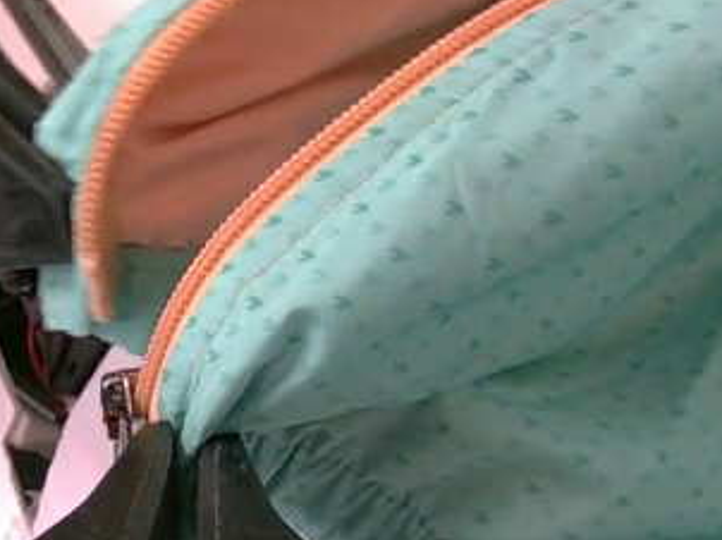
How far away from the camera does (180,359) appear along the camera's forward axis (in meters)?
0.135

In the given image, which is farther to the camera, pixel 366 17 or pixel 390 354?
pixel 366 17

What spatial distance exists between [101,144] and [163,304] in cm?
3.1

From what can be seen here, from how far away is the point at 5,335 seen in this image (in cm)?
50.1

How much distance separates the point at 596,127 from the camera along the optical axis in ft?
0.452

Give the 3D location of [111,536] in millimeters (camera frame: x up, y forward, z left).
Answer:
(-27, 93, 26)

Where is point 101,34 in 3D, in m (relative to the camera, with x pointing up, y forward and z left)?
(0.132, 0.519, 0.145)

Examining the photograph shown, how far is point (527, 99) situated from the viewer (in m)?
0.138

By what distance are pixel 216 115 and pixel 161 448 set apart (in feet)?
0.209

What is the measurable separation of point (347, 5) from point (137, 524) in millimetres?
101

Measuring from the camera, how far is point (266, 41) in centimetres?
15.9

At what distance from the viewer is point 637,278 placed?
16.4 cm

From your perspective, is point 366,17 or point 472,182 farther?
point 366,17

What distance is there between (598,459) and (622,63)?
73 millimetres

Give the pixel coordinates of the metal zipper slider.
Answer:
(120, 402)

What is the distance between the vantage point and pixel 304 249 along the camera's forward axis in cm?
13.4

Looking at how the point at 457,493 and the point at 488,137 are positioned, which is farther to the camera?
the point at 457,493

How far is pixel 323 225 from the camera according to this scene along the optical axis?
135mm
